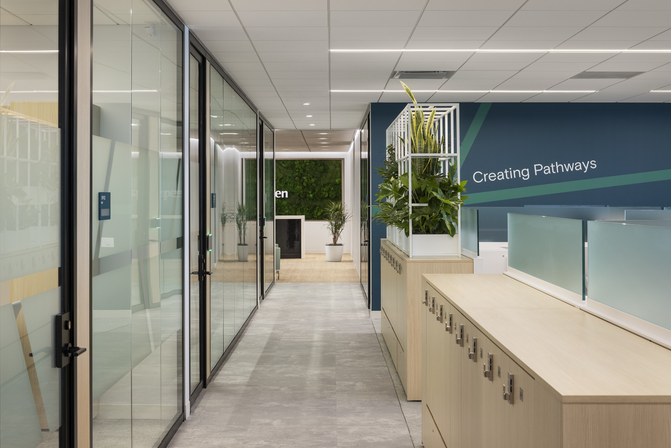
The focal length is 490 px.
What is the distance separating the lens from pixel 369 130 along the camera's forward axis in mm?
6621

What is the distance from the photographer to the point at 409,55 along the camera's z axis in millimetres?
4262

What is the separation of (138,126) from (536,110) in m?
5.51

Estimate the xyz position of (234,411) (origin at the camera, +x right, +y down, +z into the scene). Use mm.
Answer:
(-734, 1353, 3564)

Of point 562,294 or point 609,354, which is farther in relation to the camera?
point 562,294

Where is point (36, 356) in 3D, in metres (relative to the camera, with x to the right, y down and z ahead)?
(-1.02, 0.45, 1.68)

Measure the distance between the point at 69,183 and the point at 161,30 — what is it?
152 cm

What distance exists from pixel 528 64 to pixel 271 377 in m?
3.68

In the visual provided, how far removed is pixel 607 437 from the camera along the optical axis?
1175mm

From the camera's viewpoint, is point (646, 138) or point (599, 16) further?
point (646, 138)

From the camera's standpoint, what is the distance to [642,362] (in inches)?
55.0

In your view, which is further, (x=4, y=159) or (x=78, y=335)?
(x=78, y=335)

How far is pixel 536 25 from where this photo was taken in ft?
11.6

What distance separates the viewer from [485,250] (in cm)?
529

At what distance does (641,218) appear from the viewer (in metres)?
5.20

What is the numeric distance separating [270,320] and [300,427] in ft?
10.1

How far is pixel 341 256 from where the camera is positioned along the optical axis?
499 inches

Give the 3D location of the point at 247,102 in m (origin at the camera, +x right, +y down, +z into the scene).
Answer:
(-1.07, -1.46, 5.93)

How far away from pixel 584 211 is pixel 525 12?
13.1 ft

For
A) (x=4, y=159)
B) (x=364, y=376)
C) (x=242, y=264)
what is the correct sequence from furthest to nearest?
(x=242, y=264), (x=364, y=376), (x=4, y=159)

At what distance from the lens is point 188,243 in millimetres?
3463

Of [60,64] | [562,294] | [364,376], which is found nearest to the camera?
[60,64]

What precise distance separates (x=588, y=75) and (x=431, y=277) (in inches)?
134
